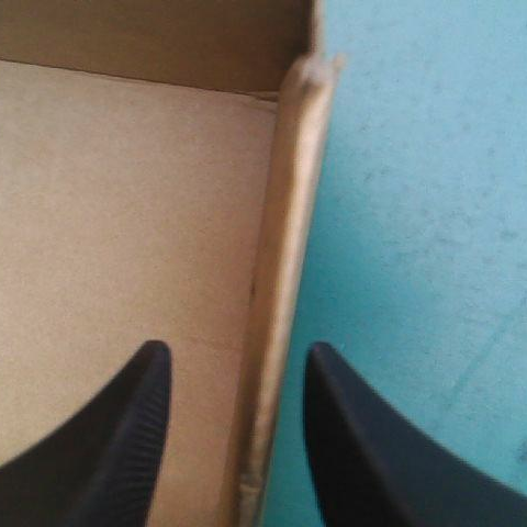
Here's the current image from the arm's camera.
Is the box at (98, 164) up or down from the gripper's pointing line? Up
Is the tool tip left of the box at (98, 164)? No
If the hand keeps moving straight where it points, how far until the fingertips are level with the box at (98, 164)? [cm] 10.2 centimeters
